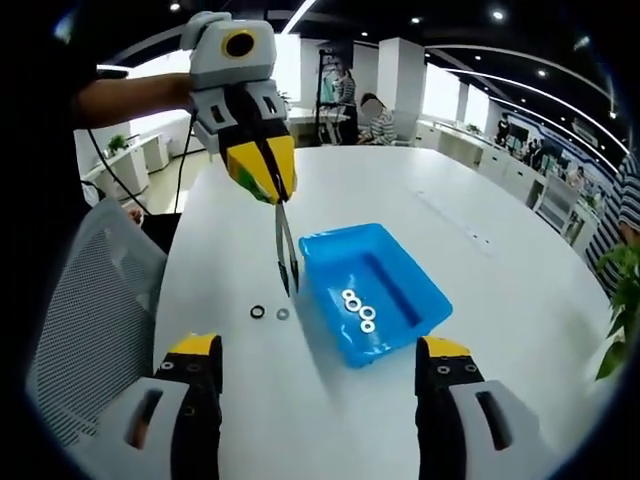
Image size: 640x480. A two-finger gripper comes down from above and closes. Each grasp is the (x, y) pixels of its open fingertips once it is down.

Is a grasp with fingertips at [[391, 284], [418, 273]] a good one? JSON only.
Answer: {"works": true}

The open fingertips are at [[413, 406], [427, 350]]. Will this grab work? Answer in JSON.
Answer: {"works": false, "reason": "finger_hits_object"}

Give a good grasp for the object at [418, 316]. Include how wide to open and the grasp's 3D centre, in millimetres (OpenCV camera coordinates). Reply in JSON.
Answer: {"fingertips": [[303, 310], [343, 299]], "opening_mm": 47, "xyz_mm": [3, 68, 232]}

